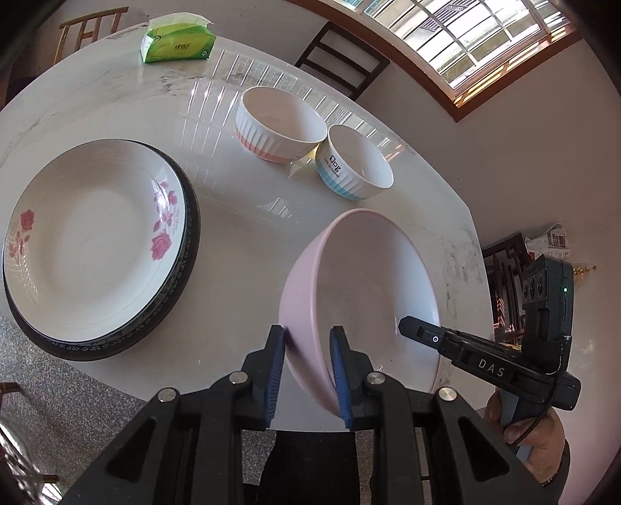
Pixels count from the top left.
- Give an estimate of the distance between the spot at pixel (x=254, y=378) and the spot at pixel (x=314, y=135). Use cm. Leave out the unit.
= 28.7
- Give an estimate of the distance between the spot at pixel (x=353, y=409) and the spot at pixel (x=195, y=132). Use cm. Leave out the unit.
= 31.0
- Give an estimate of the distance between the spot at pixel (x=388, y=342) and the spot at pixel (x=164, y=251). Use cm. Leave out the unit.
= 19.8
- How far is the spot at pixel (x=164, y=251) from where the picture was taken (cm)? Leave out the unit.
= 15.3
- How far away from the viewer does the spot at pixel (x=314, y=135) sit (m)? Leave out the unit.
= 0.272
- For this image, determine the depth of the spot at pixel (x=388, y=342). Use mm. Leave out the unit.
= 196
